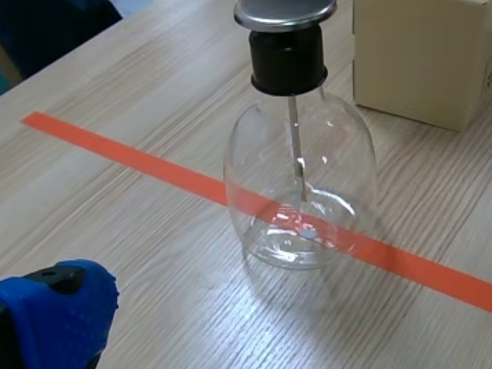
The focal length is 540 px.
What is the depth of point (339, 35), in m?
0.543
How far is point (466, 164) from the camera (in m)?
0.396
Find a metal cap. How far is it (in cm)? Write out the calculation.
Pixel: (279, 8)
Endpoints: (234, 8), (335, 8)
Size in pixels = 335 - 234 = 101 px
Real size: about 4.8 cm
Distance from the camera = focal length * real size / size in pixels = 540 * 4.8 / 101 = 25.7 cm
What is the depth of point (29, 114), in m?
0.514
